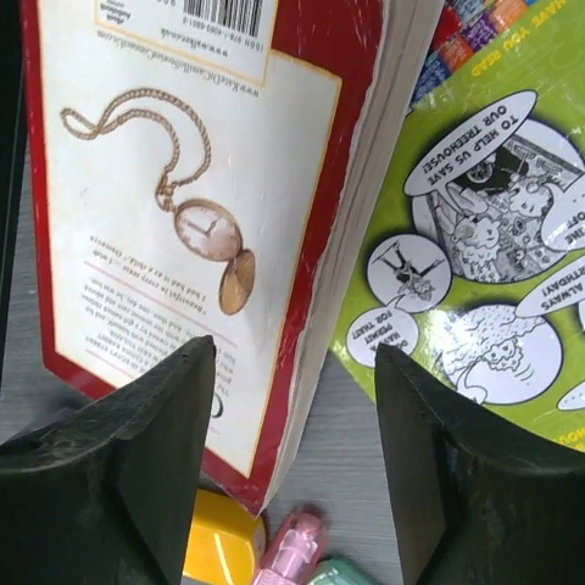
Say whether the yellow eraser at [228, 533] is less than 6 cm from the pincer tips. no
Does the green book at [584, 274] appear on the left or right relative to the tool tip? right
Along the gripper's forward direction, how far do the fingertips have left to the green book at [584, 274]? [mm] 19 mm
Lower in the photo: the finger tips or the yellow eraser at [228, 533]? the yellow eraser at [228, 533]
